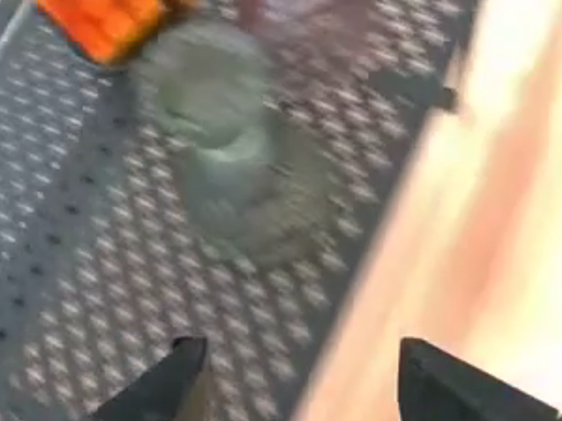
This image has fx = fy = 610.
Who's farther from the camera here, the surface at (x=530, y=32) or the green holder at (x=218, y=130)?
=> the surface at (x=530, y=32)
please estimate depth for the surface at (x=155, y=311)
Roughly is fine.
=> ~25 centimetres
Give the depth of the surface at (x=228, y=211) relative to the camera. Roughly is fine.
=> ~23 centimetres
Depth estimate for the surface at (x=14, y=104), please. Roughly is fine.
=> ~29 centimetres
the camera and the surface at (x=247, y=119) more than 10 centimetres apart?
=> yes
Estimate how far from the lens the surface at (x=19, y=76) is. Roughly is fine.
=> ~30 centimetres
